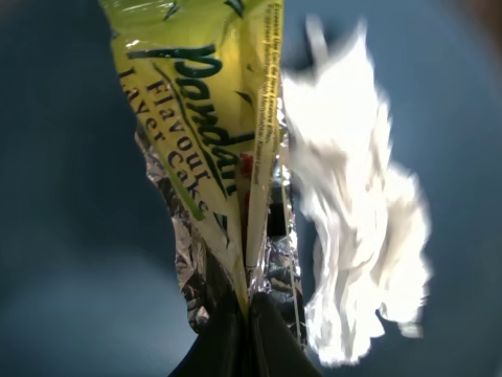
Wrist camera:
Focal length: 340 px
1. From the wrist camera, does the wrapper at <196, 47> show up left or right of the gripper?
left
2. Is the wrapper at <196, 47> beyond where the jaws end up after a 1 cm advance along their pointing direction? Answer yes or no.
yes
3. In this wrist-cam shot, should you move up or down to point straight at the wrapper at <196, 47>?
up
